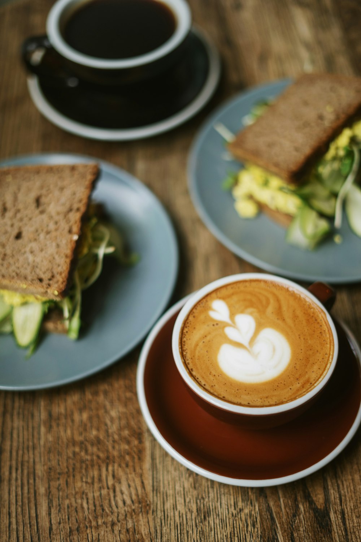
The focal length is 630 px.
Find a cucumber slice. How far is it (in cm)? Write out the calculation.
Position in the image: (27, 322)
Endpoints: (21, 345), (33, 303)
Size in pixels = sqrt((33 - 21)**2 + (345 - 303)**2) = 44 px
Physical size ~ 3.0 cm
Depth = focal length * physical size / size in pixels = 630 * 3.0 / 44 = 43.0 cm
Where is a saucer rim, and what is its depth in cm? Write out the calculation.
Position in the image: (140, 129)
Endpoints: (51, 123), (217, 85)
Size in pixels = sqrt((217 - 51)**2 + (123 - 85)**2) = 170 px
Physical size ~ 14.4 cm
Depth = focal length * physical size / size in pixels = 630 * 14.4 / 170 = 53.4 cm
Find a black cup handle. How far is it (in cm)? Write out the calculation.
Position in the image: (46, 62)
Endpoints: (24, 41), (73, 87)
Size in pixels = sqrt((73 - 24)**2 + (87 - 41)**2) = 67 px
Physical size ~ 5.5 cm
Depth = focal length * physical size / size in pixels = 630 * 5.5 / 67 = 51.7 cm
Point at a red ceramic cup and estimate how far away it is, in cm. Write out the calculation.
Position in the image: (268, 411)
Endpoints: (222, 419), (299, 286)
Size in pixels = sqrt((299 - 222)**2 + (419 - 286)**2) = 154 px
Physical size ~ 8.5 cm
Depth = focal length * physical size / size in pixels = 630 * 8.5 / 154 = 34.8 cm
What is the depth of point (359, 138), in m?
0.502
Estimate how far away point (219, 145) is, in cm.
52.4
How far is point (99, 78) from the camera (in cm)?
49.3
